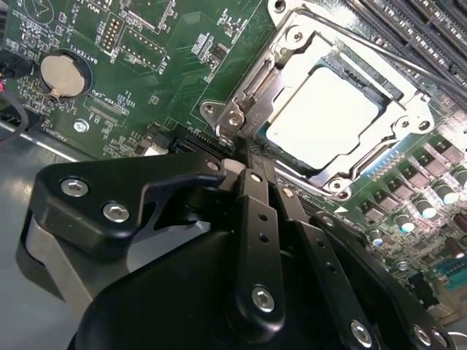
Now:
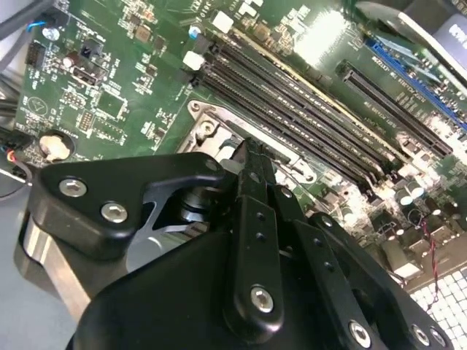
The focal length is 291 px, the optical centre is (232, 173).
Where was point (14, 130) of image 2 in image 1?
[3, 51]
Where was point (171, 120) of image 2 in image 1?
[239, 30]
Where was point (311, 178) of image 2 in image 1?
[427, 125]
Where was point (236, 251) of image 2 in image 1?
on the gripper
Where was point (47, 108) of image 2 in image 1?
[54, 11]
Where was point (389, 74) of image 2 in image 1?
out of view
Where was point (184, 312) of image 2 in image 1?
on the gripper
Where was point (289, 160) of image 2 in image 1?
[401, 95]
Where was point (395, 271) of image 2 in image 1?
out of view
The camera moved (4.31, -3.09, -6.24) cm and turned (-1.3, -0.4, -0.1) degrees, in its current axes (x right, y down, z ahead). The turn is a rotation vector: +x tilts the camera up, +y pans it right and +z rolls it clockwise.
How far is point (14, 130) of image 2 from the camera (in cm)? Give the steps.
Match in image 1: (3, 51)
Lens distortion: small
Corrected for the turn = (3, 51) rotated by (1.3, 0.4, 0.1) degrees = (4, 43)
Shift in y = 43 - 130 = -87 px
Pixels from centre = 43 - 173 = -130 px
Depth = (focal length * move down - pixels from centre * move ahead) / shift = (291 * (-3.09) - (-130) * (-6.24)) / (-87) = (-899.19 - 811.2) / (-87) = -1710.39 / (-87) = 19.7 cm
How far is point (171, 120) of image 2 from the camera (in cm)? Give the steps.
Match in image 1: (239, 30)
Lens distortion: small
Corrected for the turn = (239, 30) rotated by (1.3, 0.4, 0.1) degrees = (241, 22)
Shift in y = 22 - 120 = -98 px
Pixels from centre = 22 - 173 = -151 px
Depth = (focal length * move down - pixels from centre * move ahead) / shift = (291 * (-3.09) - (-151) * (-6.24)) / (-98) = (-899.19 - 942.24) / (-98) = -1841.43 / (-98) = 18.8 cm
